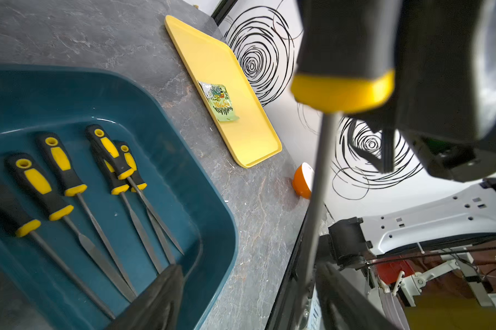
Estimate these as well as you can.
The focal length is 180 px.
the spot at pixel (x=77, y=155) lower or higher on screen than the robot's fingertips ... higher
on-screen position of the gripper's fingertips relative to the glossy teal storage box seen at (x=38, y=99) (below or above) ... below
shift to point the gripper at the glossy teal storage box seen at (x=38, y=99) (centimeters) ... left 19.1; up 6.4
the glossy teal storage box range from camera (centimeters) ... 16.8
